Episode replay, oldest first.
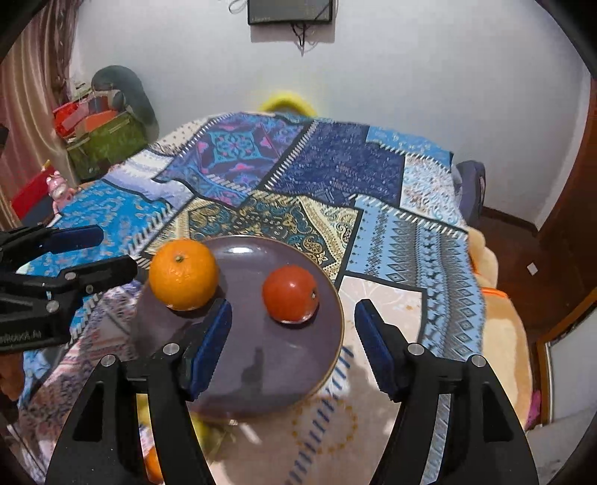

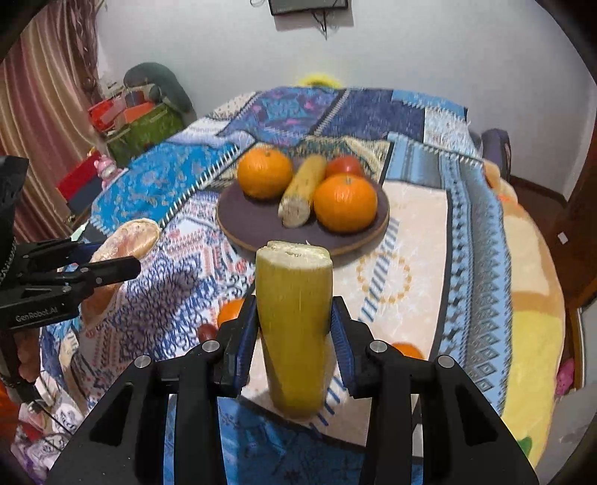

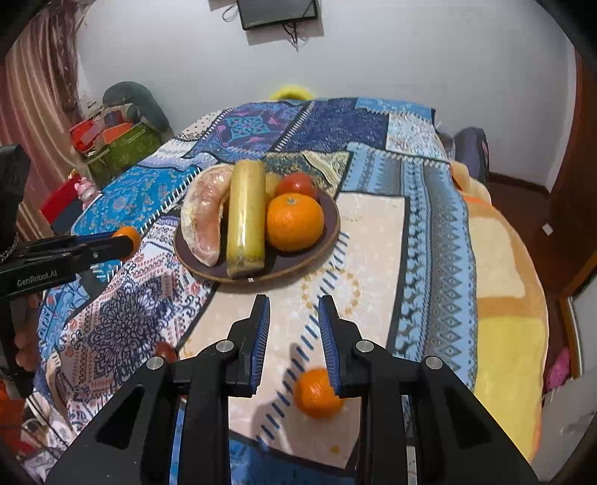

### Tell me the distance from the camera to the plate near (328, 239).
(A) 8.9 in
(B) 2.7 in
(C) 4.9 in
A

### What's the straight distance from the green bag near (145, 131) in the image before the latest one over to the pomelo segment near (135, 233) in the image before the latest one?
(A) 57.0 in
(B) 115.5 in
A

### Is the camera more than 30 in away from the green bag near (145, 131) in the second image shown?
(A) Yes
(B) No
A

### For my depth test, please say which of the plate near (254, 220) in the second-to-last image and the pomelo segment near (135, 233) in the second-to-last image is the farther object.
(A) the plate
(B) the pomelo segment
A

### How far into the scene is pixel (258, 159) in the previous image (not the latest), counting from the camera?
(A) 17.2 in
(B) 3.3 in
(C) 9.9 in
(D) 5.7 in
C

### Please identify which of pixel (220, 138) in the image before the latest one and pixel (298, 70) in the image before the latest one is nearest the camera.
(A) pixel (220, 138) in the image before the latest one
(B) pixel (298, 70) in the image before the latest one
A

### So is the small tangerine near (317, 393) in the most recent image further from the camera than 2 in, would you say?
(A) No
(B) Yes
B

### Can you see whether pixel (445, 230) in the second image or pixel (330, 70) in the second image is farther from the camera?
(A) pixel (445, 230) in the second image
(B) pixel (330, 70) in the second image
B

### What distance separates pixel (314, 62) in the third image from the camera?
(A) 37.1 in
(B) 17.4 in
A

